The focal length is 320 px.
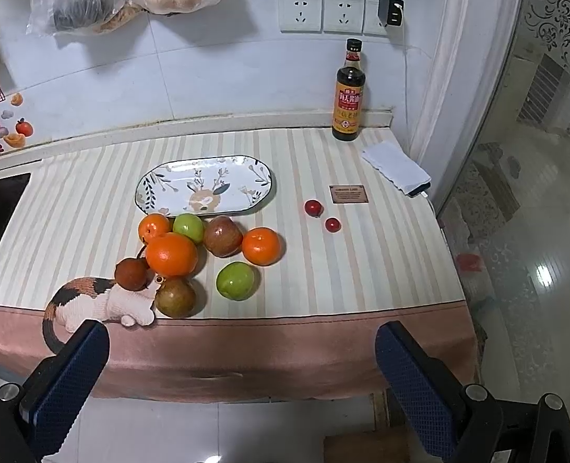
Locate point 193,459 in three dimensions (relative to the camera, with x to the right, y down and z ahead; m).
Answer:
(-0.298, 0.824, 0.914)

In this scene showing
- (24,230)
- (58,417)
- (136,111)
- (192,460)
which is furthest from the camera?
(192,460)

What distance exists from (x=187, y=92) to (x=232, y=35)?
0.577 feet

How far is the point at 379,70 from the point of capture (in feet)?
2.167

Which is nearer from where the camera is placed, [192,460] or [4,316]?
[4,316]

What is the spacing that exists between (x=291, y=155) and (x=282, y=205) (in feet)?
0.485

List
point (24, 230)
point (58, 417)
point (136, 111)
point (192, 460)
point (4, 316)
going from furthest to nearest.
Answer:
point (192, 460), point (136, 111), point (24, 230), point (4, 316), point (58, 417)

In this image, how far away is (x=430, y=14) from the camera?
0.520 metres

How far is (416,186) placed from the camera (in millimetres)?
637

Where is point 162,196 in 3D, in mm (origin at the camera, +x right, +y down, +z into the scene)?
(-245, -71, 613)

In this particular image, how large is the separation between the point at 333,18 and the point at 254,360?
643 mm

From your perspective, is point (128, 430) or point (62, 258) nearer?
point (62, 258)

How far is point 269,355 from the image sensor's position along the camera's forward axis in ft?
1.464

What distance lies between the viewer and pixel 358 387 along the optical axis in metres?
0.521

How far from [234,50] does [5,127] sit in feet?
2.202

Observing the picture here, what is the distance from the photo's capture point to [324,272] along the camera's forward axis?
1.744 ft

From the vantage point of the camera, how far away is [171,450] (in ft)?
3.034

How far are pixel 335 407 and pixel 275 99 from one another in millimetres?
1045

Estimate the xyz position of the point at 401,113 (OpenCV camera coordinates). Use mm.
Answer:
(308, -300, 757)

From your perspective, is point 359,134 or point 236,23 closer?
point 236,23

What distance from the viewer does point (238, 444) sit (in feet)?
3.164

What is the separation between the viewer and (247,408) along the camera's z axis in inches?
41.26

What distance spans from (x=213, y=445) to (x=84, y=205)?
0.922 m
